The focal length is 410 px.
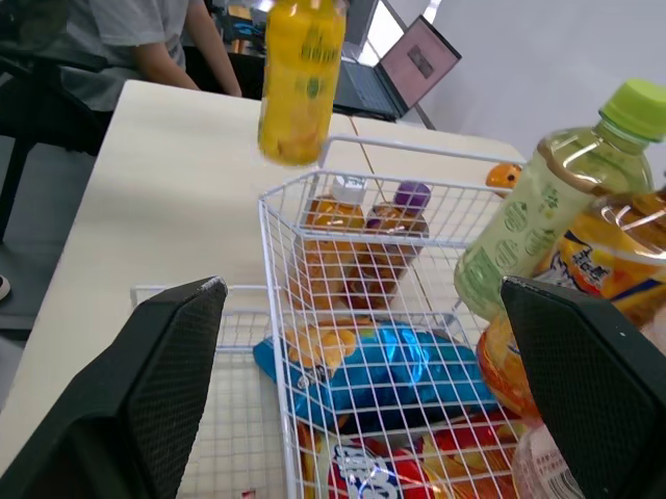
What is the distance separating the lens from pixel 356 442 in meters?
0.26

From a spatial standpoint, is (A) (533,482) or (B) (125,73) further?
(B) (125,73)

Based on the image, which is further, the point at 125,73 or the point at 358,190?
the point at 125,73

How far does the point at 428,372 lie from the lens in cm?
28.3

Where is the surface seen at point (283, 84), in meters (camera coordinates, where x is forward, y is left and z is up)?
(0.292, 0.037, 0.120)

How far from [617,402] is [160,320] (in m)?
0.08

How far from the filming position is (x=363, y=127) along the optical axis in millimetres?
747

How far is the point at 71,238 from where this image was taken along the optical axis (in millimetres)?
402

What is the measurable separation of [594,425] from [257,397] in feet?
0.99

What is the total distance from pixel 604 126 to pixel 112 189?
1.549 feet

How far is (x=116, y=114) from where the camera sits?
574 mm

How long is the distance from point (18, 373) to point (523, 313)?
359 mm

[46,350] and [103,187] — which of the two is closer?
[46,350]

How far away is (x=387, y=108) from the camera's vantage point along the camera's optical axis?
112.2 cm

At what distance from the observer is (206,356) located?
8.7cm

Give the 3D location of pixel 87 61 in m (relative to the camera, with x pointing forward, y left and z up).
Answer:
(0.874, 0.538, 0.411)

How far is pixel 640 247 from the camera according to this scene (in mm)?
158

